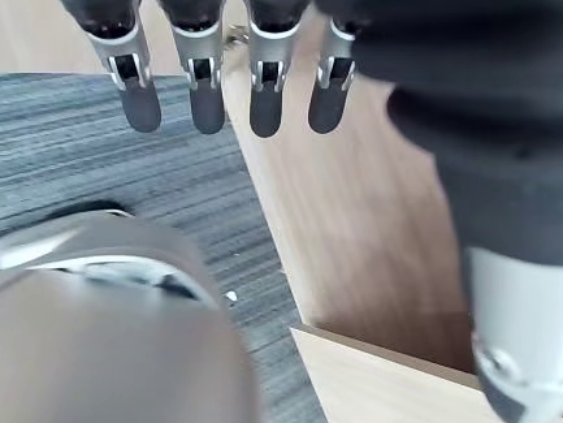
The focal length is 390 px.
Query: Looking at this photo, is point (286, 358) or point (198, 352) farther from where the picture was taken?
Result: point (286, 358)
Query: Point (94, 275): less than 9.9 inches from camera? Return a boolean.
Result: True
Query: Of point (316, 324) and point (388, 30), which one is farther from the camera?
Result: point (316, 324)
Query: Depth of point (419, 178) from the viewer, in inches?
Result: 29.4
Query: Is point (369, 136) in excess of 50 inches from the lens? Return a boolean.
Result: False
Query: How far from point (419, 178) is point (316, 324), in inches?
Result: 12.9
Query: How far is point (198, 352) to point (369, 136), in inches?
Result: 24.7
